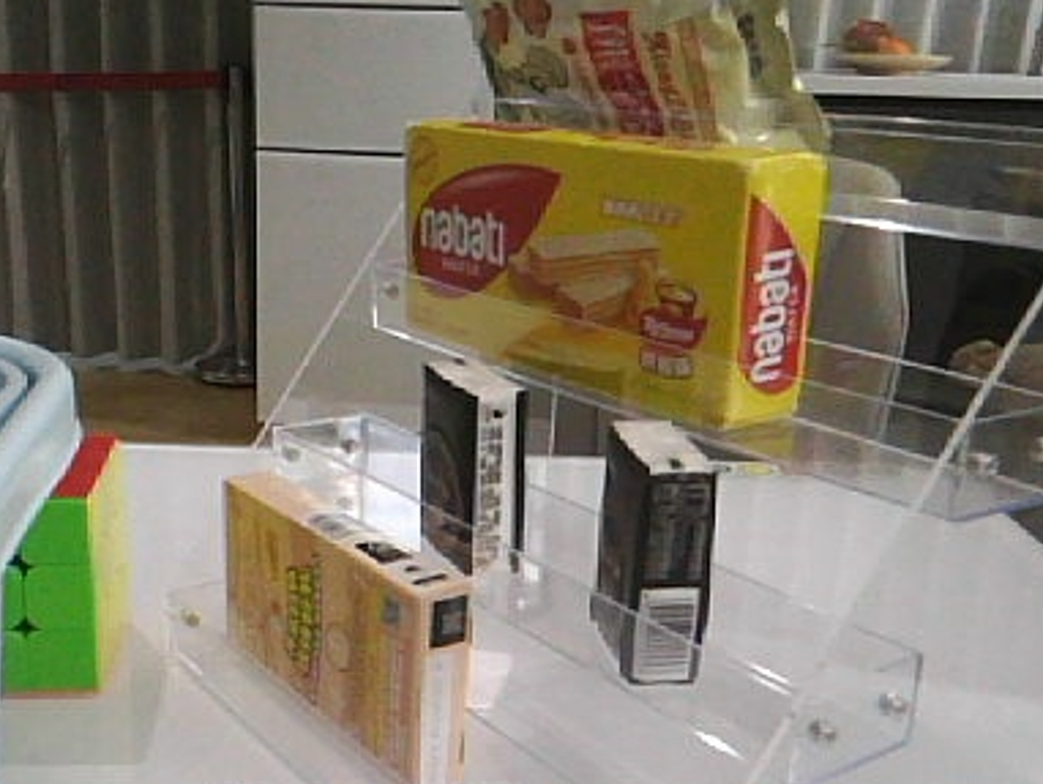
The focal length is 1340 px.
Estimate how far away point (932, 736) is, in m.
0.56
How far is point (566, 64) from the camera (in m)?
0.54
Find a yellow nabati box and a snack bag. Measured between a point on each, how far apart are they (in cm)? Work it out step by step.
Yellow nabati box: pixel (629, 269), depth ≈ 48.3 cm
Snack bag: pixel (640, 31), depth ≈ 49.9 cm
Offset in the image plane ≈ 9.1 cm
Depth offset = 49.9 - 48.3 = 1.6 cm
Straight-line distance = sqrt(offset in the image plane^2 + depth offset^2) = sqrt(9.1^2 + 1.6^2) = 9.2 cm
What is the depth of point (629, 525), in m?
0.42
